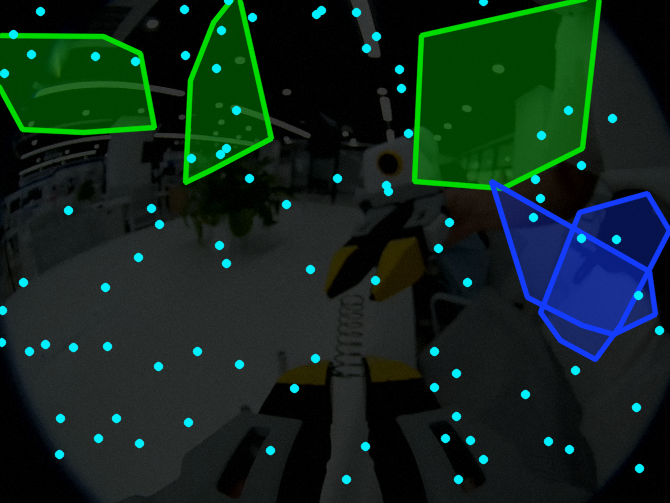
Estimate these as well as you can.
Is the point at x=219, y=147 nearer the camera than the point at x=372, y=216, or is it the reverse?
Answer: The point at x=372, y=216
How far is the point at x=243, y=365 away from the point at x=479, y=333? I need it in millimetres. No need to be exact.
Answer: Approx. 326 millimeters
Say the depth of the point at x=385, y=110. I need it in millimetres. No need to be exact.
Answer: Approx. 4081 millimeters
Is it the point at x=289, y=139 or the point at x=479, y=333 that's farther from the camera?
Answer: The point at x=289, y=139
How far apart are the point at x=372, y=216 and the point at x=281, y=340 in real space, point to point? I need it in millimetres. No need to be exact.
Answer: Approx. 242 millimeters
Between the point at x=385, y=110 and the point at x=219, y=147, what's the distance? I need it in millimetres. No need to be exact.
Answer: Approx. 4477 millimeters
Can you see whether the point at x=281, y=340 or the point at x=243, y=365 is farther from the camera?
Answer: The point at x=281, y=340
